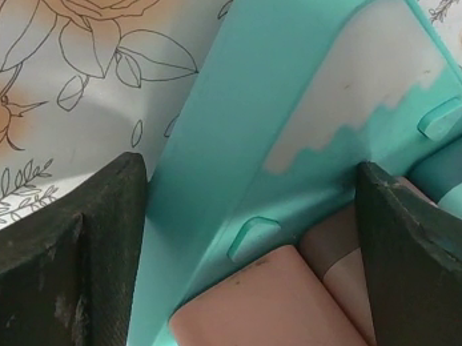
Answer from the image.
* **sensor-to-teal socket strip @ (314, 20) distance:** 0.11 meters
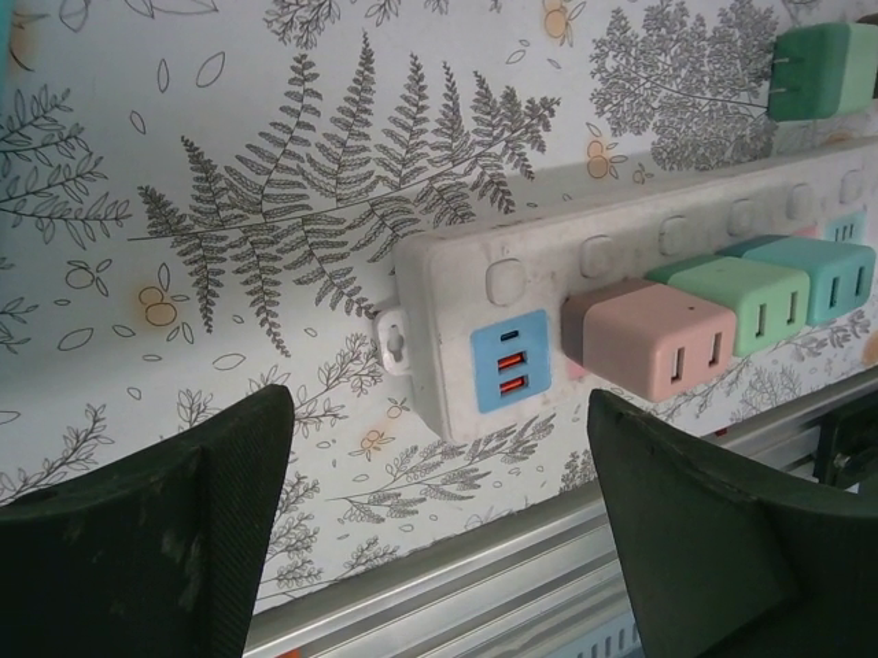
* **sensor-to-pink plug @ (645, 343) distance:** 0.17 meters
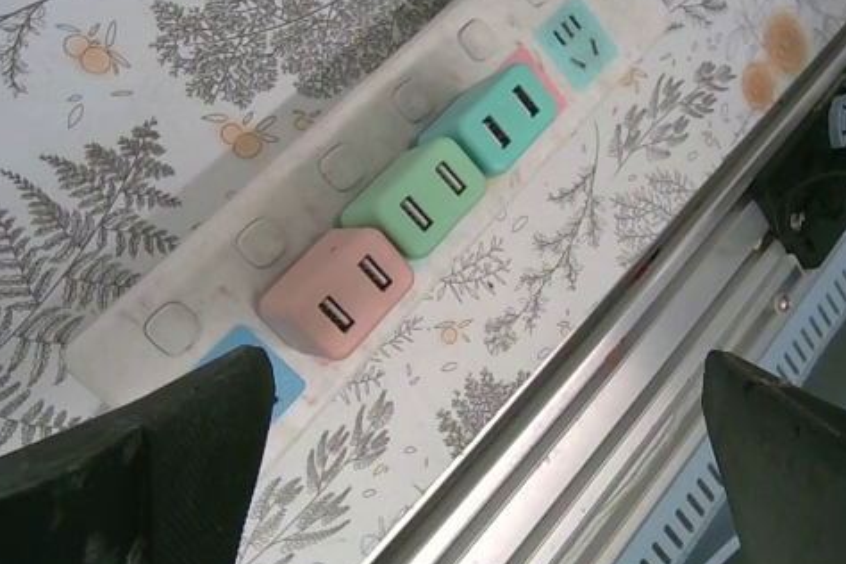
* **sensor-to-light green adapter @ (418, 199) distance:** 0.23 meters
